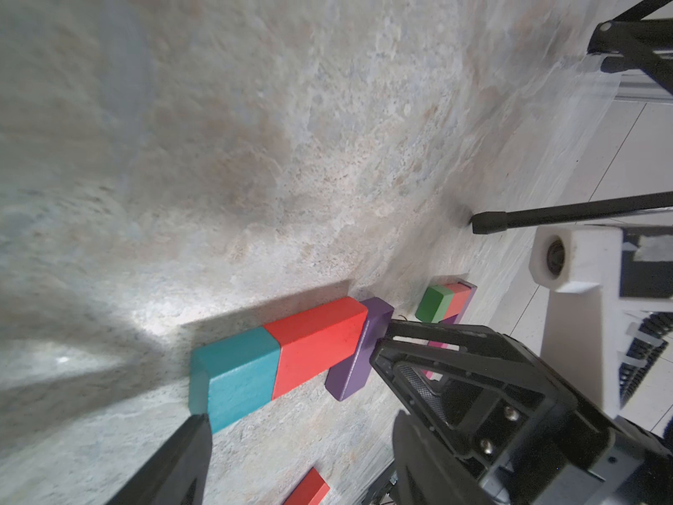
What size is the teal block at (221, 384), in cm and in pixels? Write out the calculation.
Real span ≈ 3.3 cm
Endpoints: (189, 396), (277, 365)
Span in the image = sqrt((277 - 189)^2 + (396 - 365)^2) = 93 px
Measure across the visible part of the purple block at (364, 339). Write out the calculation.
Real span ≈ 6.5 cm
Endpoints: (337, 399), (383, 300)
Span in the image = sqrt((383 - 337)^2 + (399 - 300)^2) = 109 px
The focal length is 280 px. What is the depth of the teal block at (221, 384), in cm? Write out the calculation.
Distance = focal length * real span / span in the image = 280 * 3.3 / 93 = 9.9 cm
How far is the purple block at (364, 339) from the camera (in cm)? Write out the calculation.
Distance = focal length * real span / span in the image = 280 * 6.5 / 109 = 16.7 cm
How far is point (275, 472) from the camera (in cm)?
19.0
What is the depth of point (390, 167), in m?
0.134
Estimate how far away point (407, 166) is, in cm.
14.4
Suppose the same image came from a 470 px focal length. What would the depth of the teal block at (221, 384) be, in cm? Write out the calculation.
Distance = focal length * real span / span in the image = 470 * 3.3 / 93 = 16.7 cm
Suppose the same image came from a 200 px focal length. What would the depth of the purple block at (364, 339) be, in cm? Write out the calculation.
Distance = focal length * real span / span in the image = 200 * 6.5 / 109 = 11.9 cm
